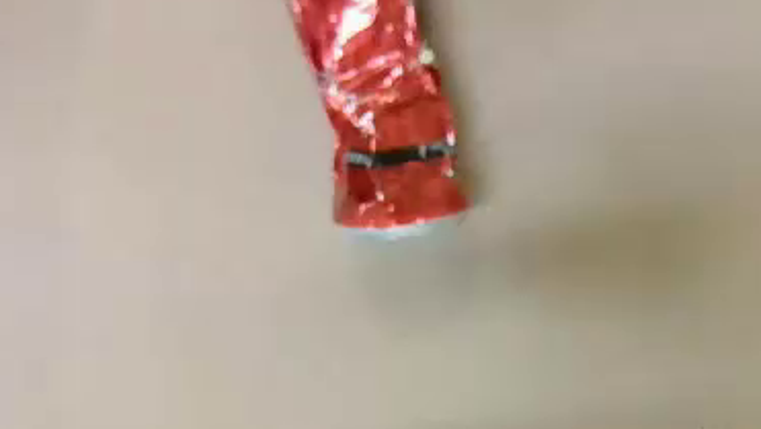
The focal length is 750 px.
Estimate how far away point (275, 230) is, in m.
0.304
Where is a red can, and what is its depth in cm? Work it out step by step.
Pixel: (374, 48)
Edges: (310, 65), (425, 42)
Span in pixels = sqrt((425 - 310)**2 + (65 - 42)**2) = 117 px
Physical span ~ 3.9 cm
Depth = focal length * physical span / span in pixels = 750 * 3.9 / 117 = 25.0 cm
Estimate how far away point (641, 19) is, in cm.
25.9
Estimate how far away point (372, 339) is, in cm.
31.3
